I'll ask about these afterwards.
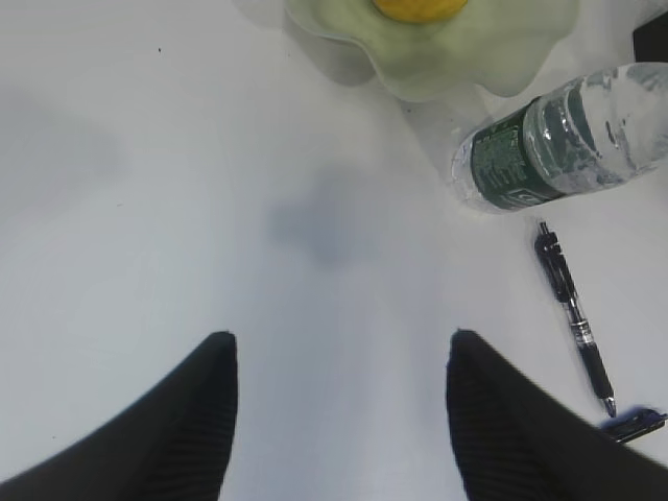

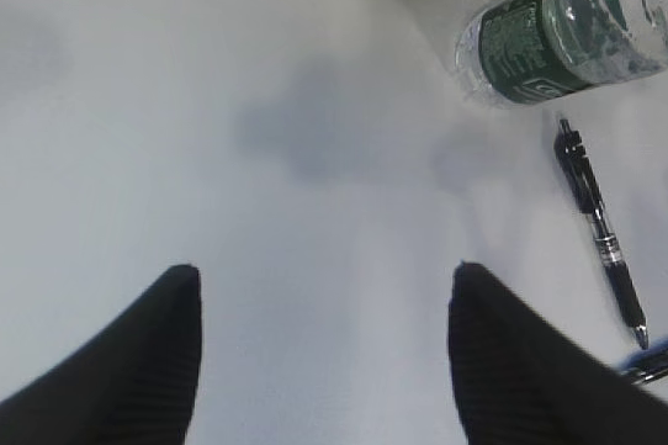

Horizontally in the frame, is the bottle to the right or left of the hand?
Right.
